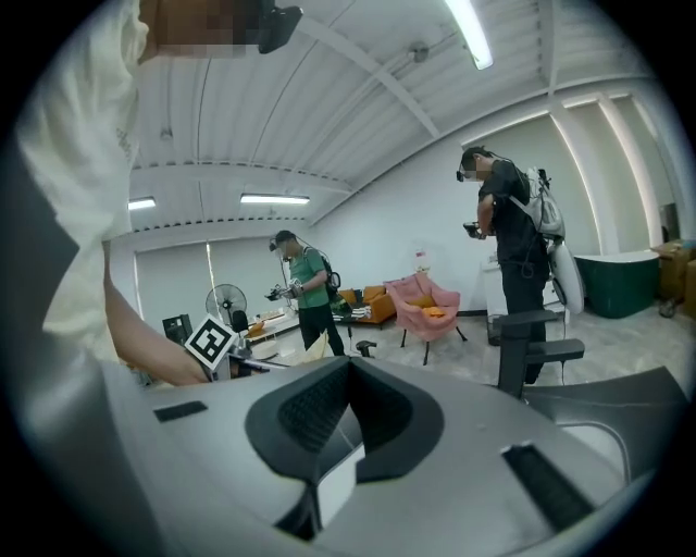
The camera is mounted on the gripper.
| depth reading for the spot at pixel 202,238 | 2.95 m. |
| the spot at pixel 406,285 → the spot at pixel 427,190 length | 1.60 m. |
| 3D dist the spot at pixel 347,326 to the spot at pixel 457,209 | 2.89 m. |
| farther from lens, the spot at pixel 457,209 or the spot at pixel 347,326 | The spot at pixel 347,326. |
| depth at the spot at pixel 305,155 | 2.02 m. |
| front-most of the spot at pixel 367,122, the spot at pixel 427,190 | The spot at pixel 367,122. |
